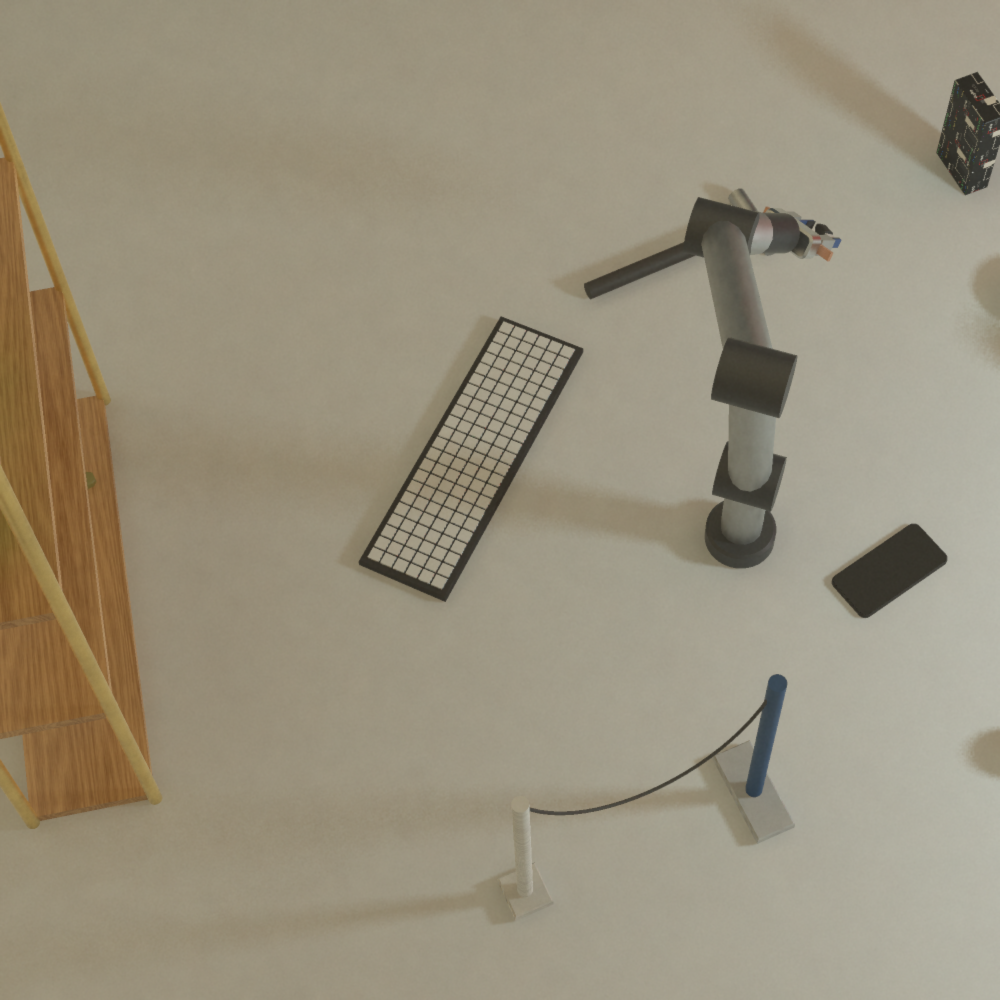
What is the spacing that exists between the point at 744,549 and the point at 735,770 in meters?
0.30

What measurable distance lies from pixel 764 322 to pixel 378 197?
2.971ft

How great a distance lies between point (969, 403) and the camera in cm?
284.5

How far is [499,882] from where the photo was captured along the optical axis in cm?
251.9

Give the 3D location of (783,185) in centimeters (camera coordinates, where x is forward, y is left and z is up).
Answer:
(303.4, -42.0, 46.6)

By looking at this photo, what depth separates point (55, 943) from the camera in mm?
2512

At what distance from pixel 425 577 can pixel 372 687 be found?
166 millimetres

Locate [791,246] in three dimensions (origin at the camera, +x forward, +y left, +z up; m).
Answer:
(2.620, -0.373, 0.324)

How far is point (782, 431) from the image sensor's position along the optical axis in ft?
9.29

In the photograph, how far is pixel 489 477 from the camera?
2.79m

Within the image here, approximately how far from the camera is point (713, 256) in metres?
2.45

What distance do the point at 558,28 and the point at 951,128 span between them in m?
0.64

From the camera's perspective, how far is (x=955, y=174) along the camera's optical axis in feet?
9.90

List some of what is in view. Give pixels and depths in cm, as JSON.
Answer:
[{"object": "box", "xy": [970, 133], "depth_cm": 292.4}, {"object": "keyboard", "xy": [471, 459], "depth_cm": 280.5}]

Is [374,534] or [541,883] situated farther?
[374,534]

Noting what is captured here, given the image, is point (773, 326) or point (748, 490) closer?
point (748, 490)

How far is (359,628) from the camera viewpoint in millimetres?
2705

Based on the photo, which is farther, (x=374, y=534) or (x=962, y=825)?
(x=374, y=534)
